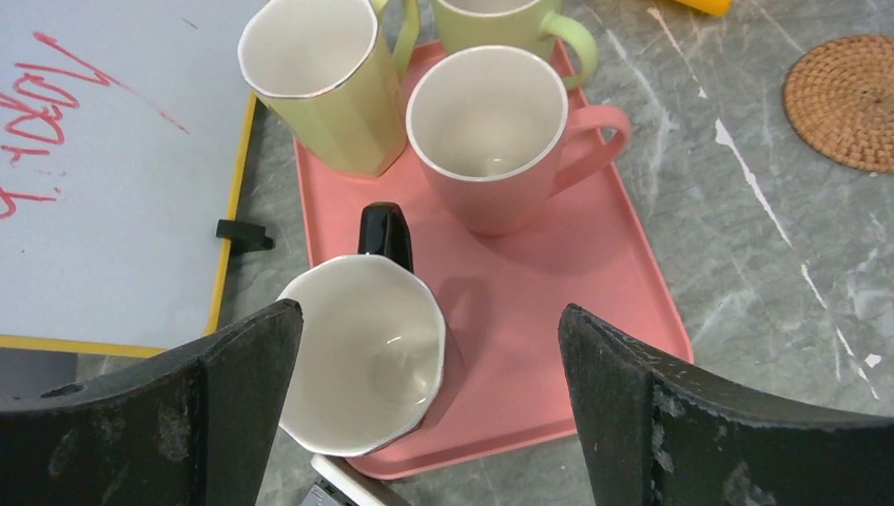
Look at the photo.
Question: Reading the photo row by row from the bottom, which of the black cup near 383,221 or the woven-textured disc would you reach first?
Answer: the black cup

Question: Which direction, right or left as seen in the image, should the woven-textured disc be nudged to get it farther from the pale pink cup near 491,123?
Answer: right

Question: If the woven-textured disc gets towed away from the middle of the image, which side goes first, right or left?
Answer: right

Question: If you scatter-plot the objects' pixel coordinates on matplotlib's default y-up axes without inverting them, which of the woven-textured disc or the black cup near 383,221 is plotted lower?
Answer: the woven-textured disc

